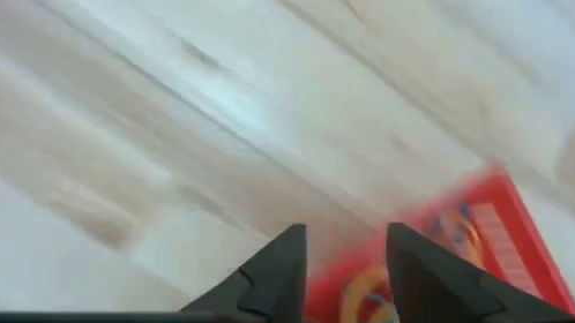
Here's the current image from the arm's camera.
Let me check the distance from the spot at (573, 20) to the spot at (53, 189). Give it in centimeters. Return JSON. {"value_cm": 33.8}
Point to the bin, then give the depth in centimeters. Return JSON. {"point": [521, 238], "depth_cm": 16.5}
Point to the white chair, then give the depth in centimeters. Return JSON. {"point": null, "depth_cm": null}
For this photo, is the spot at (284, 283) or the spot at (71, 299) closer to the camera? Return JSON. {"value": "spot at (284, 283)"}
